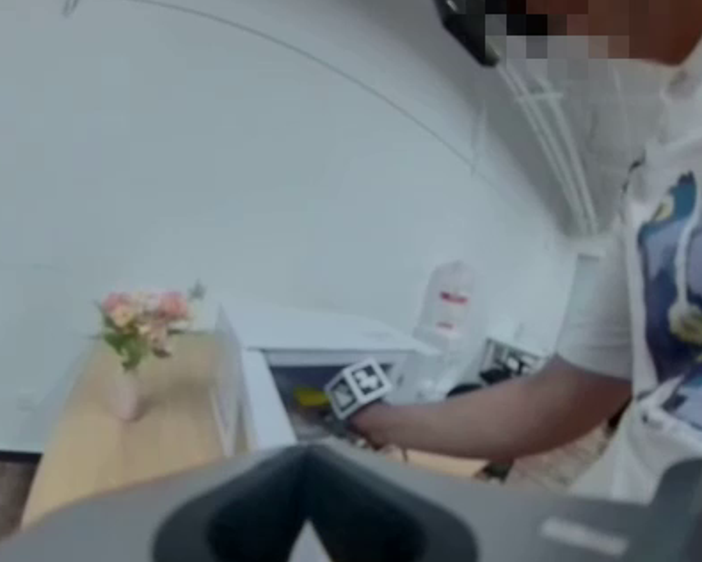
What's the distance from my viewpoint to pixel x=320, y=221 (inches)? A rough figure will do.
About 54 inches
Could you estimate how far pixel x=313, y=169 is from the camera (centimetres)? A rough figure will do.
About 130 centimetres
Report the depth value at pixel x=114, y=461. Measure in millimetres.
About 280 millimetres
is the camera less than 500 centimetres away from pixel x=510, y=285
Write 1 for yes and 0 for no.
1
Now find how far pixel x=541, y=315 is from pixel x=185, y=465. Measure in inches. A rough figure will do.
About 212 inches
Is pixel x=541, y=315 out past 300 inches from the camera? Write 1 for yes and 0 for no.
0
